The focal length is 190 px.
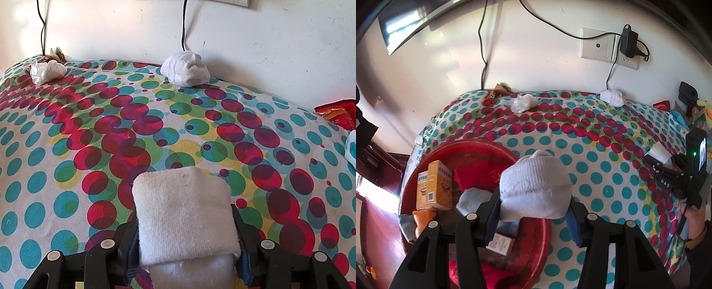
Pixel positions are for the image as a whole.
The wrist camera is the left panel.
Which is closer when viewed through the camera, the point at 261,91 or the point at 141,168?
the point at 141,168

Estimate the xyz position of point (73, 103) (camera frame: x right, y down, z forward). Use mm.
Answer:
(-139, -57, 219)

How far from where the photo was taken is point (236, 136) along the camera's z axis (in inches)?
7.11

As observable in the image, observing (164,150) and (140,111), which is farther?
(140,111)

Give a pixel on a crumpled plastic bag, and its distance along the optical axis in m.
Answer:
[46,71], 0.254 m

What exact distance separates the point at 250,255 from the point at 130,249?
0.052 meters

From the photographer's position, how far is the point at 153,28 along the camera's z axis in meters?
0.246

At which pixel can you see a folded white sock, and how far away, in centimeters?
[184,219], 7.6 centimeters

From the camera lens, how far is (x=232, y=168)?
153 millimetres

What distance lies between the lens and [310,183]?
14.2 centimetres

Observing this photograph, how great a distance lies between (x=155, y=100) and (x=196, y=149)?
89 millimetres

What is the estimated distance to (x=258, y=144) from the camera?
174 millimetres

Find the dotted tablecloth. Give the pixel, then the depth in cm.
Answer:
(34,167), 14.9 cm

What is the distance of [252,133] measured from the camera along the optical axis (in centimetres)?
18.4

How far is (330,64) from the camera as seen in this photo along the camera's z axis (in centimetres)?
17.1

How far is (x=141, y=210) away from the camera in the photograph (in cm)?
8.3

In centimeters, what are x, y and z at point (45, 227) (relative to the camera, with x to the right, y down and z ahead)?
(-10.5, 6.2, 11.0)

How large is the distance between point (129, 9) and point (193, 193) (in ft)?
0.950

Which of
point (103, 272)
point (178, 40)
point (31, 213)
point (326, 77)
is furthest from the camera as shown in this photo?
point (178, 40)

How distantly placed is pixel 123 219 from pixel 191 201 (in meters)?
0.065
